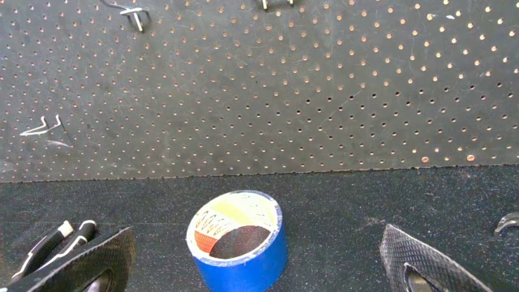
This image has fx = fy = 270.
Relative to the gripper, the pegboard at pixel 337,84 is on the right.
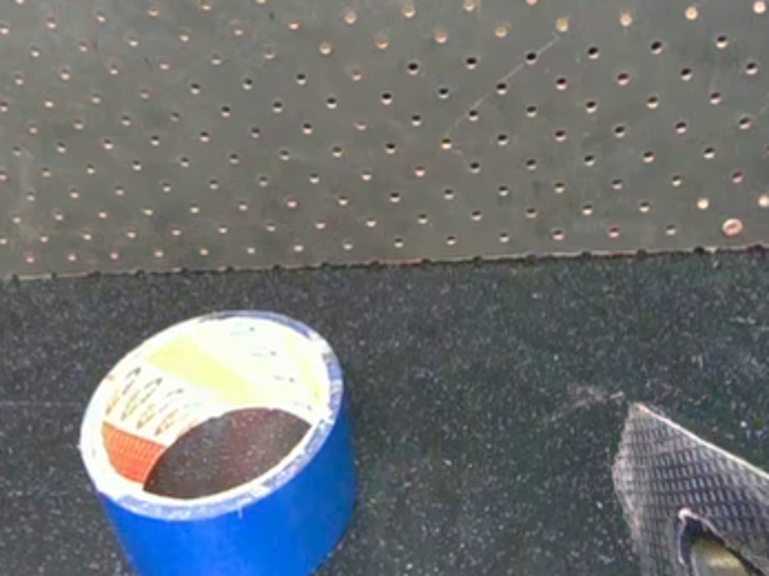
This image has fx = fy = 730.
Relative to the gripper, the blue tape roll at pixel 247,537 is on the left.
